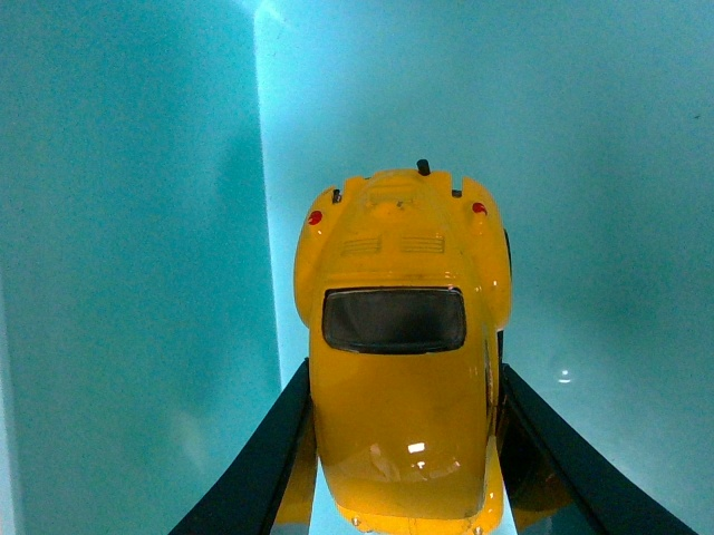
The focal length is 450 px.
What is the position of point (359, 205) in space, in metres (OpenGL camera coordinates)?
(0.001, 0.013, -0.086)

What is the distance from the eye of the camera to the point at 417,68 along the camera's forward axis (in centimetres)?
15.5

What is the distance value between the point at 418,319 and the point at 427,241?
0.01 metres

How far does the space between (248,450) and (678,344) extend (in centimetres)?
12.7

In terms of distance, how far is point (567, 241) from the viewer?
0.14 metres

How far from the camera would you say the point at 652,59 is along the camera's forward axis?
0.13m

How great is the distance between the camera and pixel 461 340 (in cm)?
7.6

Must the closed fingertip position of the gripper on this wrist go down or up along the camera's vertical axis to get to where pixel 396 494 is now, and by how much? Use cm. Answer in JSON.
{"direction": "down", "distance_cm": 1.8}

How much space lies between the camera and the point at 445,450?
7.7 centimetres

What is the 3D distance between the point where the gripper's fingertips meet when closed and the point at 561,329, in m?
0.07

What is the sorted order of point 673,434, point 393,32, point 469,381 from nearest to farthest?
point 469,381 → point 673,434 → point 393,32

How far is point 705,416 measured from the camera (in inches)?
5.06

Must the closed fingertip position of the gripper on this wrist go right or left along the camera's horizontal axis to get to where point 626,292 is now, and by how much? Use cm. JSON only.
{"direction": "right", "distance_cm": 7.3}

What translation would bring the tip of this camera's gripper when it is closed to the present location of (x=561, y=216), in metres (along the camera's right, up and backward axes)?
(0.055, 0.039, -0.037)

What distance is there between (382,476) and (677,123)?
130 millimetres

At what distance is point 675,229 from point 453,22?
0.10 metres

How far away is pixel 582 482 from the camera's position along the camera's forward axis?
6.6cm

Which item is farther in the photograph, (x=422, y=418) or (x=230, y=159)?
(x=230, y=159)

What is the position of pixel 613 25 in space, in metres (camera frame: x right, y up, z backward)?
(0.078, 0.076, -0.134)

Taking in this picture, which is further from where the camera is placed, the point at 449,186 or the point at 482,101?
the point at 482,101

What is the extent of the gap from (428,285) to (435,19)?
119 mm

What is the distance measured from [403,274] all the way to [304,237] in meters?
0.03

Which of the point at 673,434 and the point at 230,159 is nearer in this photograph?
the point at 673,434

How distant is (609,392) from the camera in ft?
0.45

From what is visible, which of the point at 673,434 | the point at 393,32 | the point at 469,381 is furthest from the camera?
the point at 393,32

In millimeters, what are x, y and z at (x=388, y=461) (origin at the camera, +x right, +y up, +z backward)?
(6, -33, -78)

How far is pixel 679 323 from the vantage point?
0.425 feet
